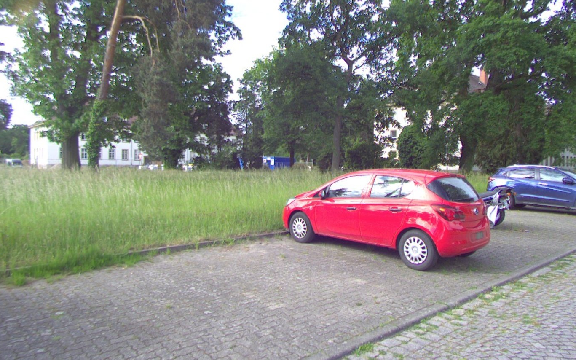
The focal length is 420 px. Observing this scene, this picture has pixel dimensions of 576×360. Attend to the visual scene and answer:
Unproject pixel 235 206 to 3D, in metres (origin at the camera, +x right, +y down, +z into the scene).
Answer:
(-1.17, 0.57, 9.39)

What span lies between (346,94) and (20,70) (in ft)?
75.1

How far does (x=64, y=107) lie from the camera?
26.9 metres

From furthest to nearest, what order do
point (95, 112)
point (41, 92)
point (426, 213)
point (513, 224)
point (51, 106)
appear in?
point (51, 106)
point (41, 92)
point (95, 112)
point (513, 224)
point (426, 213)

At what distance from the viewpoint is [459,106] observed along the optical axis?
33559 mm

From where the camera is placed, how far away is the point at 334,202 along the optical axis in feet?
25.0

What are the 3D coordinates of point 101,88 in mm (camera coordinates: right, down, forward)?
(-10799, -5080, 23751)

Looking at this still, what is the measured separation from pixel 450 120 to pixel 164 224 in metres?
31.0

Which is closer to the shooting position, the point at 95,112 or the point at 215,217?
the point at 215,217

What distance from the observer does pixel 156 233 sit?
7481mm

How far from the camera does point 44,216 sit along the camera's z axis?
6.88 m

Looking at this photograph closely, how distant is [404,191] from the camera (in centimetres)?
754

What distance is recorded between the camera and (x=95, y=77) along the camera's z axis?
2476 cm

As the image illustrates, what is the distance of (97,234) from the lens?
6.99 m

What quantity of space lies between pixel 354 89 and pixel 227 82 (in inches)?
1151

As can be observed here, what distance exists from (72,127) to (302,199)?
22000mm

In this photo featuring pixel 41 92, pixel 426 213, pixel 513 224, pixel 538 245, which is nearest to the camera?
pixel 426 213

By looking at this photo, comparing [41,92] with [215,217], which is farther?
[41,92]

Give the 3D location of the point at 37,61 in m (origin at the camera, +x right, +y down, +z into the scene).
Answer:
(-17.49, -7.94, 28.36)

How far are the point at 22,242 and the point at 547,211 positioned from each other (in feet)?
49.5

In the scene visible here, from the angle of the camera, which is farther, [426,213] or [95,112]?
[95,112]

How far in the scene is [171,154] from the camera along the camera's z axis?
52795mm

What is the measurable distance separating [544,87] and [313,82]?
1786 cm
